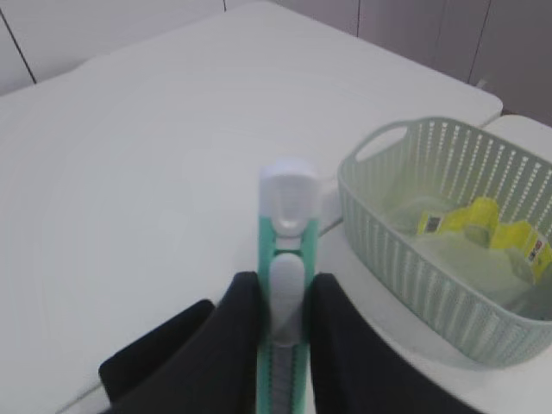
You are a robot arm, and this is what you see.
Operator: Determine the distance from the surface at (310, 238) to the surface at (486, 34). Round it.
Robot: roughly 67 inches
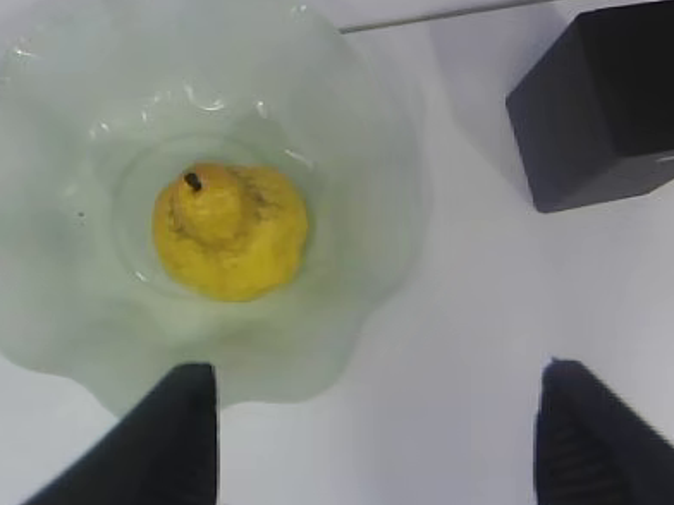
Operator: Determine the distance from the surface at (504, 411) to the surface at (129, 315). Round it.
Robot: roughly 8 inches
